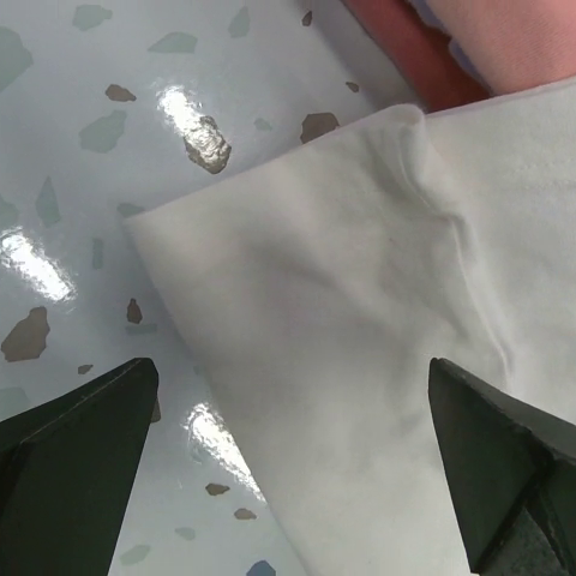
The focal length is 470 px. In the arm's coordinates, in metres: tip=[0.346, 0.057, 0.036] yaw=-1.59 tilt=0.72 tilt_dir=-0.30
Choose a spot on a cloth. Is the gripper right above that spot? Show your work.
Cloth: at (507, 234)
Going straight down, the gripper lands at: (275, 345)
Offset right in the image: about 0.060 m
Offset up in the image: about 0.043 m
Image right, in the arm's axes = (cos(yaw), sin(yaw)) = (cos(-1.59), sin(-1.59)) = (-0.019, -1.000)
Image up, in the arm's axes = (-sin(yaw), cos(yaw)) = (1.000, -0.019)
Move = offset right * image right + offset up * image up = 0.060 * (-0.019, -1.000) + 0.043 * (1.000, -0.019) = (0.042, -0.061) m
Target = tip + move = (0.346, 0.057) + (0.042, -0.061) = (0.388, -0.004) m
Length of the move = sqrt(0.042^2 + (-0.061)^2) = 0.074 m
Lined up (within 0.02 m)? 0.074 >= 0.02, so no
